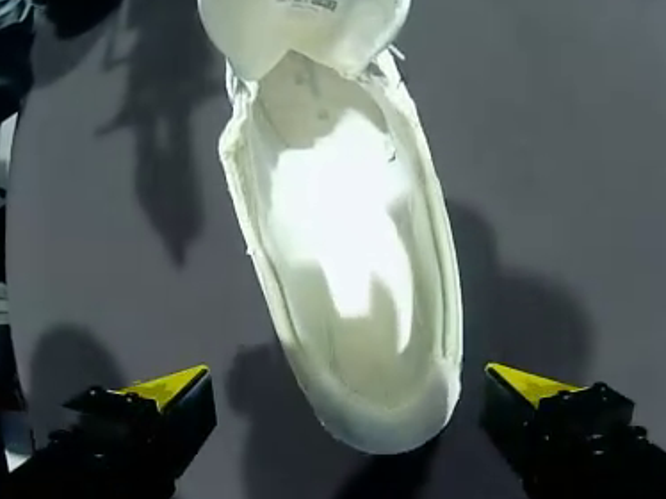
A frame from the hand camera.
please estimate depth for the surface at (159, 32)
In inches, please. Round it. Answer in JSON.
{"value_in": 11}
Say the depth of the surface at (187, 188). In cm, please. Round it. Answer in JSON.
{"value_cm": 25}
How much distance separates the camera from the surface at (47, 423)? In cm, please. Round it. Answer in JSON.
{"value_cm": 24}
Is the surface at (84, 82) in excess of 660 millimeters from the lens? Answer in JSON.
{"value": false}
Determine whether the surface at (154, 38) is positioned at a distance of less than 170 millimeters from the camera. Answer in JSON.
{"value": false}
